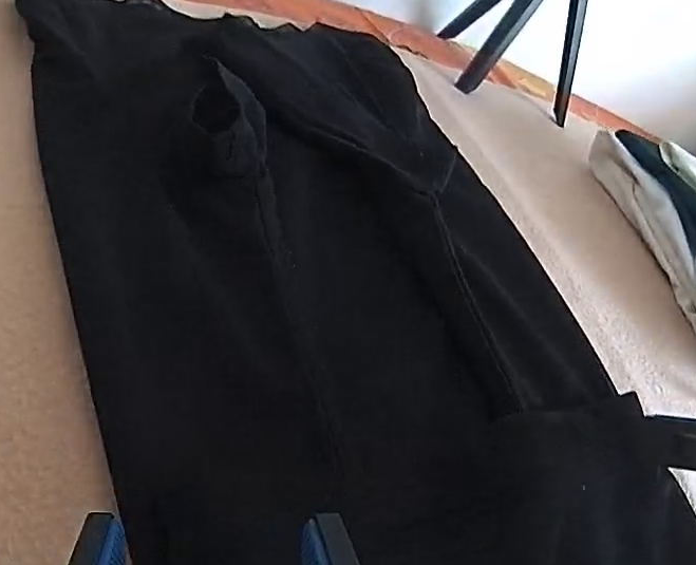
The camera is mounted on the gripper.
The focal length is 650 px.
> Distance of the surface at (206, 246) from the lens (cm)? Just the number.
21.5
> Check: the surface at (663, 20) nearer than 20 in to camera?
No
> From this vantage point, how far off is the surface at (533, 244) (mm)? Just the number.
349
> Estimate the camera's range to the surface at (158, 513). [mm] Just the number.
145
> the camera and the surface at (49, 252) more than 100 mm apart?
Yes
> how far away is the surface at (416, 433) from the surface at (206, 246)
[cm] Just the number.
9.3
